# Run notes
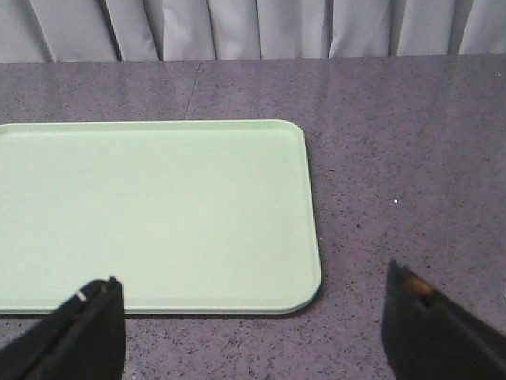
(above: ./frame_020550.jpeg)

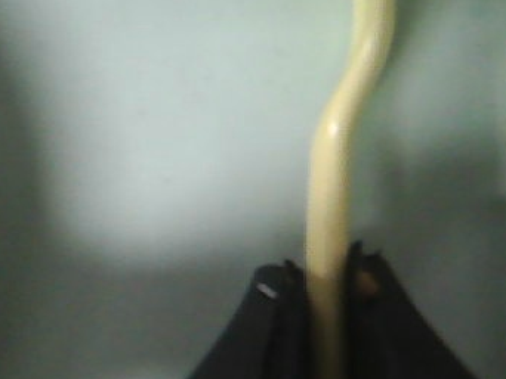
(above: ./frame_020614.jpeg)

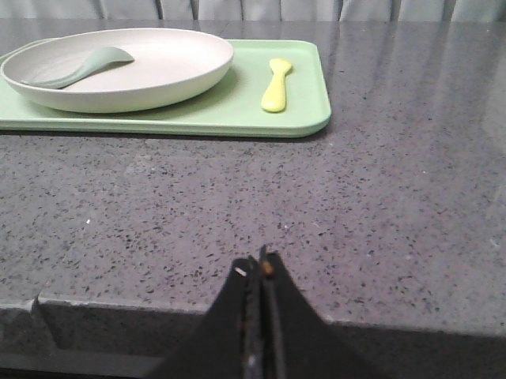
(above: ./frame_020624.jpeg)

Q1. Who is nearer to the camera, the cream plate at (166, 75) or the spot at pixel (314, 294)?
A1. The spot at pixel (314, 294)

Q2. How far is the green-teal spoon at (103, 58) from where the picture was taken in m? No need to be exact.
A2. About 0.44 meters

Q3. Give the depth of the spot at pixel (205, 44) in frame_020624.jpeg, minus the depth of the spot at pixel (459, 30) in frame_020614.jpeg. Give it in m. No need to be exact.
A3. 0.35 meters

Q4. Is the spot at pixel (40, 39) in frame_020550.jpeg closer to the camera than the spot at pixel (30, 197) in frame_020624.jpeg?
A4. No

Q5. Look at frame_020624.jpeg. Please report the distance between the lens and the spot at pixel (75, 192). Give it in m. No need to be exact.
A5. About 0.25 meters

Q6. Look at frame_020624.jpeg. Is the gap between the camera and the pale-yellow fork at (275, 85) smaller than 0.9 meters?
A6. Yes

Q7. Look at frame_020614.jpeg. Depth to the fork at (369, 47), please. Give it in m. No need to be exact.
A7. About 0.12 meters

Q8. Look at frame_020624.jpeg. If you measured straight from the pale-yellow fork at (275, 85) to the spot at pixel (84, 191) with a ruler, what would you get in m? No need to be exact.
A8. About 0.22 meters

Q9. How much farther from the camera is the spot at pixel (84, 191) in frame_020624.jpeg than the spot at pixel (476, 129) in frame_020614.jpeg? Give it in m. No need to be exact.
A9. 0.13 meters

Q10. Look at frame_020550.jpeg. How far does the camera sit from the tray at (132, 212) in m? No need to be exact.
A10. About 0.43 meters

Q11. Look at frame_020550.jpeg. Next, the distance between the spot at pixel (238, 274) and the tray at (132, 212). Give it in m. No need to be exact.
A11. About 0.13 meters

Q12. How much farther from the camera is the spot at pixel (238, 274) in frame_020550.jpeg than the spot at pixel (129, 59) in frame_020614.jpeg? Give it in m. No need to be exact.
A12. 0.24 meters

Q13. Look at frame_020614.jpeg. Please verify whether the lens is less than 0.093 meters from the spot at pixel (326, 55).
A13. No

